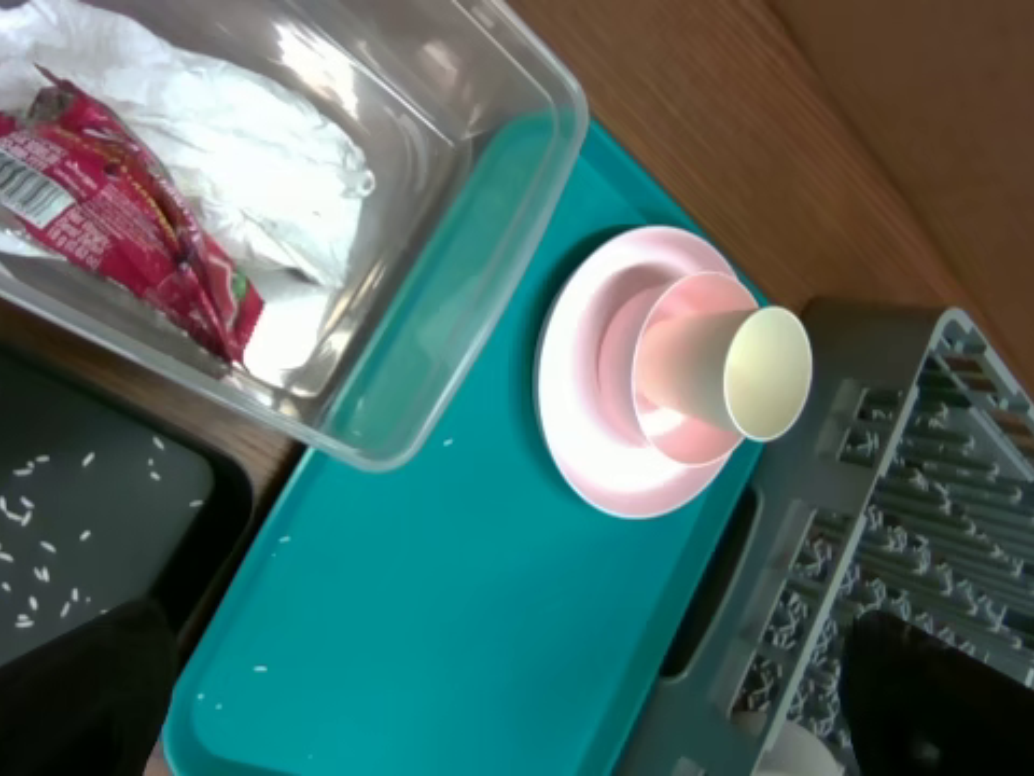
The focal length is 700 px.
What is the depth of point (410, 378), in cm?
30.9
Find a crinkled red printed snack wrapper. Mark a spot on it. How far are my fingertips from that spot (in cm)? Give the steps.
Where the fingertips would meet: pixel (504, 638), depth ≈ 9.5 cm
Crinkled red printed snack wrapper: pixel (74, 175), depth ≈ 24.6 cm
Ahead = object depth - fingertip depth = 24.6 - 9.5 = 15.1 cm
Right of the fingertips ≈ -15.4 cm
Down from the fingertips ≈ -11.0 cm
Distance = √(ahead² + right² + down²) = √(15.1² + (-15.4)² + (-11.0)²) = 24.2 cm
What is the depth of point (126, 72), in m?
0.265
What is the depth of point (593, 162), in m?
0.419
